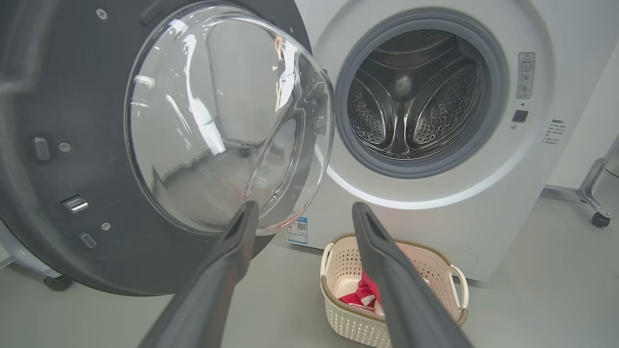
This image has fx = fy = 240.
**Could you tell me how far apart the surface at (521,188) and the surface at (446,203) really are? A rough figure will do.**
Around 14 cm.

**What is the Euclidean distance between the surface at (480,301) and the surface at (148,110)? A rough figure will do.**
Around 80 cm.

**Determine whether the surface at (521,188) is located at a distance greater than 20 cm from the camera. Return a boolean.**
True

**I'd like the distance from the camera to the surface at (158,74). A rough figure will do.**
Around 19 cm.

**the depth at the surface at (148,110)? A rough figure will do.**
Around 20 cm.

